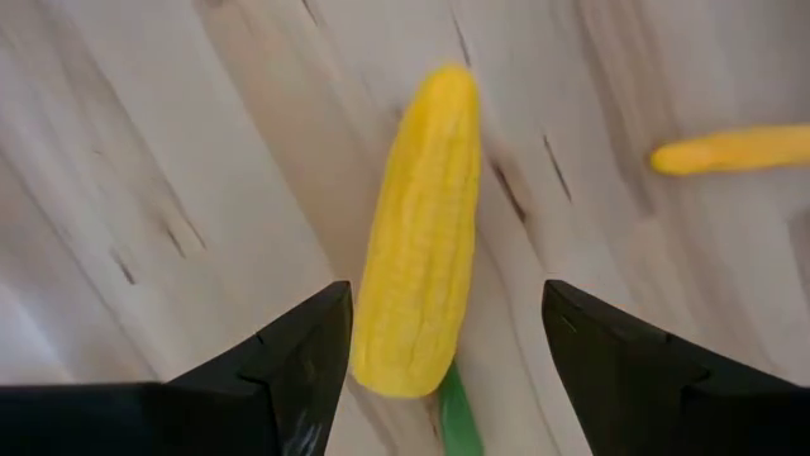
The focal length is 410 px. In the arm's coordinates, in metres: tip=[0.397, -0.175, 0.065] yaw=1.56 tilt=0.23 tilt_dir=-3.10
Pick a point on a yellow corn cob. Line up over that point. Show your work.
Yellow corn cob: pixel (411, 299)
Spot straight below the gripper: (444, 279)
Gap right in the image ~ -0.010 m
Gap up in the image ~ -0.007 m
Image right, in the arm's axes = (cos(yaw), sin(yaw)) = (cos(1.56), sin(1.56)) = (0.011, 1.000)
Image up, in the arm's axes = (-sin(yaw), cos(yaw)) = (-1.000, 0.011)
Move = gap right * image right + gap up * image up = -0.010 * (0.011, 1.000) + (-0.007) * (-1.000, 0.011) = (0.007, -0.010) m
New position = tip + move = (0.397, -0.175) + (0.007, -0.010) = (0.404, -0.185) m
Length of the move = sqrt(0.007**2 + (-0.010)**2) = 0.012 m
Lined up before moving (within 0.02 m)? 0.012 < 0.02, so yes
